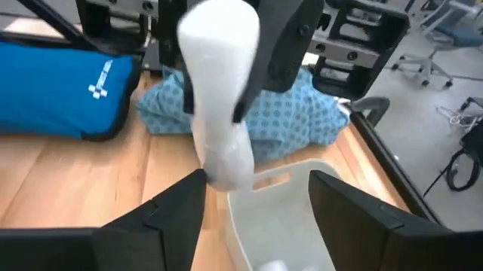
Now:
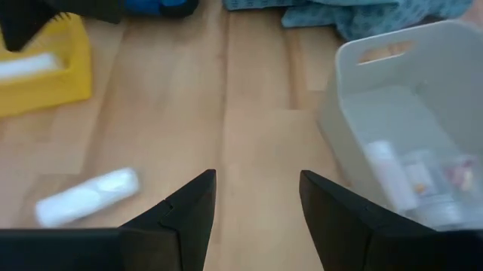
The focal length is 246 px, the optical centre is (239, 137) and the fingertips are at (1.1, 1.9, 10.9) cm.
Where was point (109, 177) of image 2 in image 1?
out of view
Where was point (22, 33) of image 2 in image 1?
out of view
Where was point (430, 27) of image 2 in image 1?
[301, 163]
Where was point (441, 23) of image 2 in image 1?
[310, 161]
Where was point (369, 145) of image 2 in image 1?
[265, 265]
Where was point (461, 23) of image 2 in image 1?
[324, 161]
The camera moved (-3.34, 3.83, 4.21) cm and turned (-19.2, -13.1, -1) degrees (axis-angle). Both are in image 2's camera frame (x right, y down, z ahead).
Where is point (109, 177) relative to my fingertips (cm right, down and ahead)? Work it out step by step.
In image 1: out of view, so can't triangulate
Depth by eye ≈ 21.6 cm
Right of the camera = (x - centre x) · depth / focal length = (109 - 239) · 21.6 / 246 = -11.4 cm
Down from the camera = (y - centre y) · depth / focal length = (177 - 137) · 21.6 / 246 = 3.5 cm
Offset = (right, down, depth) - fingertips = (-11.4, 3.5, 21.6) - (1.1, 1.9, 10.9) = (-12.5, 1.6, 10.7) cm
Between the fingers? no
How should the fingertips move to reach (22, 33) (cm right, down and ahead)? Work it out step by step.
In image 1: out of view, so can't triangulate
Depth by eye ≈ 20.4 cm
Right of the camera ≈ -18.3 cm
Down from the camera ≈ -8.7 cm
Offset = (right, down, depth) - fingertips = (-18.3, -8.7, 20.4) - (1.1, 1.9, 10.9) = (-19.4, -10.6, 9.5) cm
Between the fingers? no
